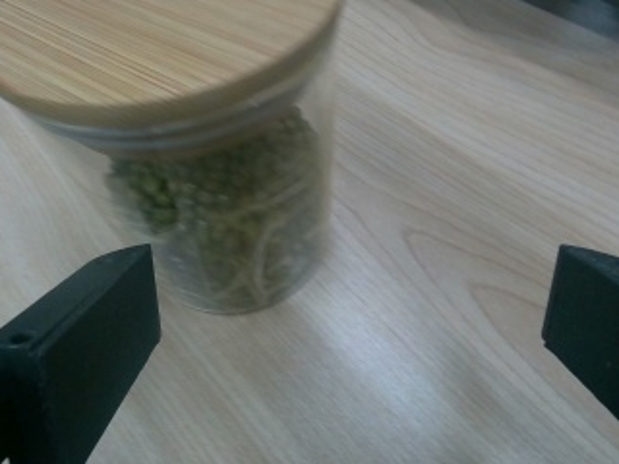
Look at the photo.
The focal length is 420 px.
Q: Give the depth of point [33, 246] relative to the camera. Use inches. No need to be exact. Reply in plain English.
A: In camera coordinates, point [33, 246] has a depth of 7 inches.
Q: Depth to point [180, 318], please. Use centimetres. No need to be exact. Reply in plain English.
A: Seen from the camera, point [180, 318] lies at a depth of 16 centimetres.
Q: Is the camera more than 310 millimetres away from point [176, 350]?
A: no
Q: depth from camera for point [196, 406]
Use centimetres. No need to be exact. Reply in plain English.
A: Measured from the camera, point [196, 406] is 14 centimetres away.
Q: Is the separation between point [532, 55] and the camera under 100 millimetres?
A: no
